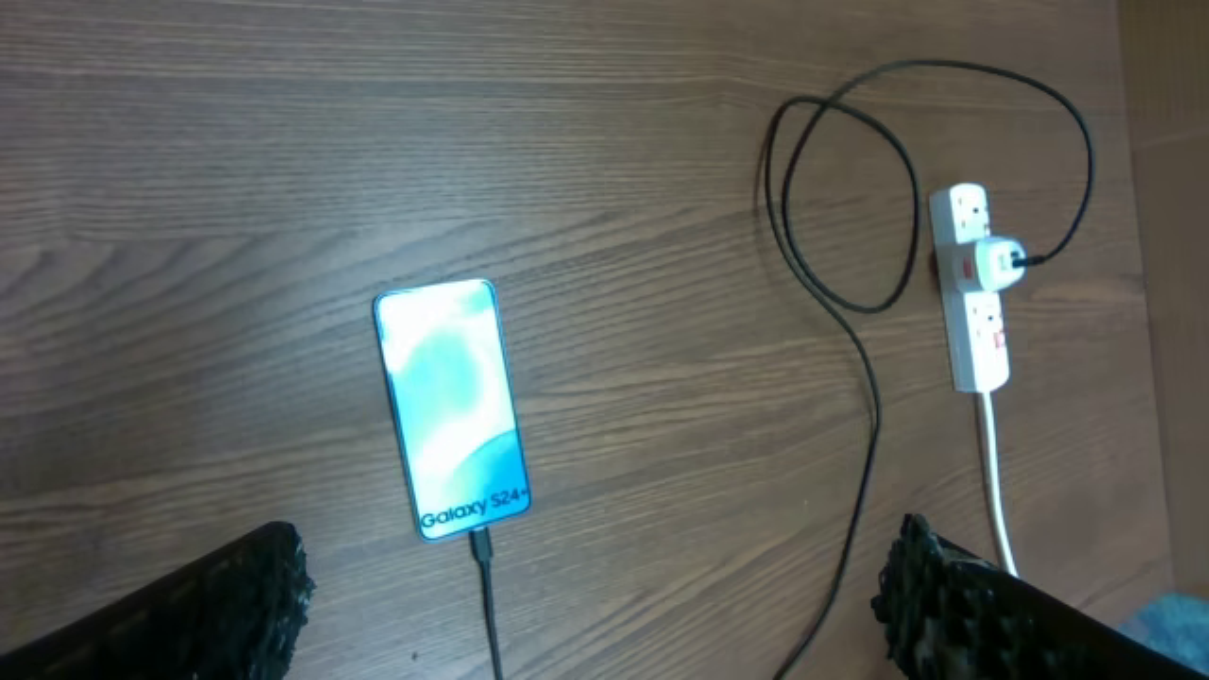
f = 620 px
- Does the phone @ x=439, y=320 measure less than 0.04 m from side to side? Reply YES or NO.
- NO
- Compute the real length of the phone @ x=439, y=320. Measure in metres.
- Approximately 0.157 m
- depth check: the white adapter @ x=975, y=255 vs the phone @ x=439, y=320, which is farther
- The white adapter
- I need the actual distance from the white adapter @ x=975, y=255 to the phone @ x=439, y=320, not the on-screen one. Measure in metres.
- Approximately 0.491 m
